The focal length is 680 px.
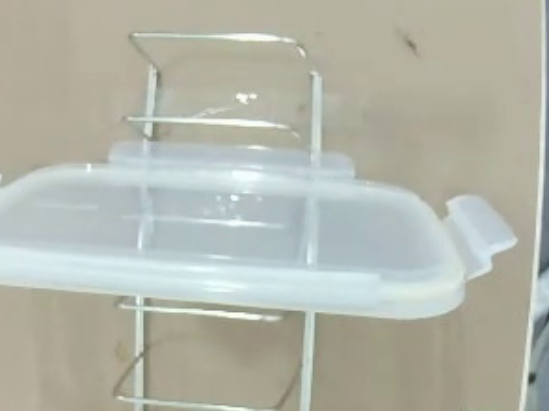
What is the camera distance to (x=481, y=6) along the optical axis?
363mm

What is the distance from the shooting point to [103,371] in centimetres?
36.1

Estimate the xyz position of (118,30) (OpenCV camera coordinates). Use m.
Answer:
(-0.088, -0.100, 0.368)

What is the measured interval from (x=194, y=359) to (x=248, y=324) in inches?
1.40

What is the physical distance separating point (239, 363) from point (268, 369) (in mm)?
16

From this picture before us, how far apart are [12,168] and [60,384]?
12.6 centimetres

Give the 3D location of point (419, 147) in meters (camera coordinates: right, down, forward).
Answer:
(0.078, -0.032, 0.359)

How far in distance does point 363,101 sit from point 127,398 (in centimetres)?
20.8

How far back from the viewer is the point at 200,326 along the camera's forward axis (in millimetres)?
359

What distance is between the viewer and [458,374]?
354 millimetres

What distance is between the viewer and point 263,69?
1.193ft

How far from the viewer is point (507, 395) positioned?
0.35 m

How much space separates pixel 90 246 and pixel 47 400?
18.1 cm

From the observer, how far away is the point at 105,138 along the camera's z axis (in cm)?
36.5

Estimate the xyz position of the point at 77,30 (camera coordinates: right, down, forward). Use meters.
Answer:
(-0.112, -0.102, 0.369)

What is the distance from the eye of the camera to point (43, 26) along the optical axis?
37.0 centimetres

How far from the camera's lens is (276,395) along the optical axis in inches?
14.01

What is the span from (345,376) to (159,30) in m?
0.22
